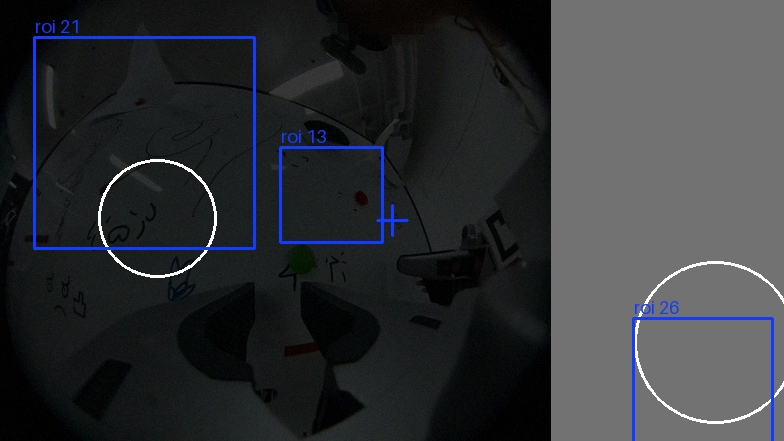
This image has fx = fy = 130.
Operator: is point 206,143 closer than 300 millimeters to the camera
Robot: yep
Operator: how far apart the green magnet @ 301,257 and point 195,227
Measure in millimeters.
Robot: 106 millimeters
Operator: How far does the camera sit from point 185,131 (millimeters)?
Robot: 155 millimeters
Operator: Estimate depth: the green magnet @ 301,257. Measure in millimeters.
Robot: 125 millimeters
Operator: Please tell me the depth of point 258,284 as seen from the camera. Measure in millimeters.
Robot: 109 millimeters
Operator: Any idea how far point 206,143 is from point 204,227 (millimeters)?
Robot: 130 millimeters
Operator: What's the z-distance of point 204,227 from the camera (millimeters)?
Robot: 114 millimeters
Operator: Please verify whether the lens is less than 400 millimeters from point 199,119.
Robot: yep
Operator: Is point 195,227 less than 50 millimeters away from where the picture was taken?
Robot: nope
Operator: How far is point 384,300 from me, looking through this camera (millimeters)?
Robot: 61 millimeters
